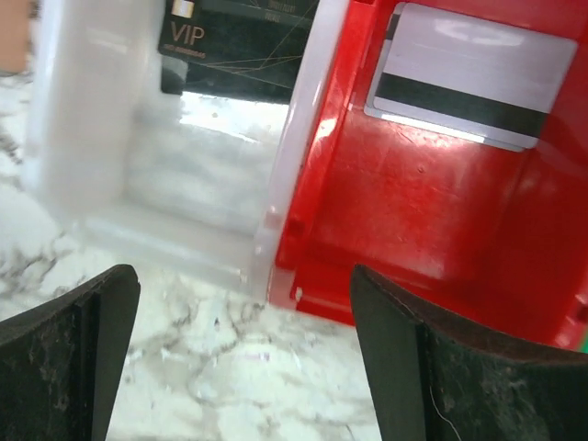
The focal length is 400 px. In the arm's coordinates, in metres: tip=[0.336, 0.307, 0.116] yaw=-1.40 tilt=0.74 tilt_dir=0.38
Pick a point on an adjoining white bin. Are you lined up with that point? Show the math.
Adjoining white bin: at (163, 170)
Where the gripper would land if lowered vertically: (254, 258)
Gap right in the image ≈ -0.072 m
Gap up in the image ≈ 0.038 m
Image right, in the arm's axes = (cos(yaw), sin(yaw)) = (cos(-1.40), sin(-1.40)) = (0.170, -0.985)
Image up, in the arm's axes = (-sin(yaw), cos(yaw)) = (0.985, 0.170)
Move = gap right × image right + gap up × image up = -0.072 × (0.170, -0.985) + 0.038 × (0.985, 0.170) = (0.025, 0.077) m
New position = tip + move = (0.336, 0.307) + (0.025, 0.077) = (0.361, 0.384) m
Distance to move = √(0.025² + 0.077²) = 0.081 m
Lined up (within 0.02 m)? 0.081 ≥ 0.02, so no
